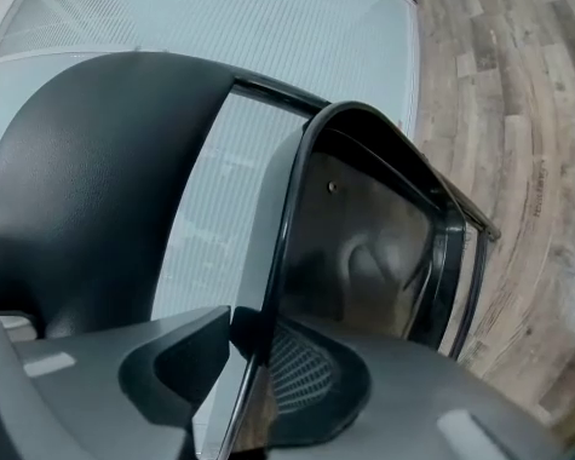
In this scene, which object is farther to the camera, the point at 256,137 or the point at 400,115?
the point at 400,115

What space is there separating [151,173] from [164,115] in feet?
0.124

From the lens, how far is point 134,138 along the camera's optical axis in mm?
78

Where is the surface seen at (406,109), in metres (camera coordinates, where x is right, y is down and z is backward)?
(0.581, -0.547, -0.710)

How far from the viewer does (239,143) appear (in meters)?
0.546

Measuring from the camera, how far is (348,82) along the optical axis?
601mm

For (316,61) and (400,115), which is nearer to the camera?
(316,61)

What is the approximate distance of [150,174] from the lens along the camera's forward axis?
8.7 centimetres

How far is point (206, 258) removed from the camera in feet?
1.972

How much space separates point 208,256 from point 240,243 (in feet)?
0.400

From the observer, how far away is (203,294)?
627 mm

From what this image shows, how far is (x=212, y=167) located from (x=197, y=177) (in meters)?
0.057

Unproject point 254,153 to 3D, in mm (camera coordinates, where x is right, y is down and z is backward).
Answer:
(-104, -257, -572)

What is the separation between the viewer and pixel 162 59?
0.251 ft

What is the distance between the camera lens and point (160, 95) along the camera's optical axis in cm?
8.0

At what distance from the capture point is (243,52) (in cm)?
45.5

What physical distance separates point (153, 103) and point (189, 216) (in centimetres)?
52.8

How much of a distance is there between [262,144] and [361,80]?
0.520 m

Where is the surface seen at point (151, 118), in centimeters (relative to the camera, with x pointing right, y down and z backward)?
(-8.0, -6.9, -8.0)

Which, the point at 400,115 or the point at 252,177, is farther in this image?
the point at 400,115

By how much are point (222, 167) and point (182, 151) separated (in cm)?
49.9
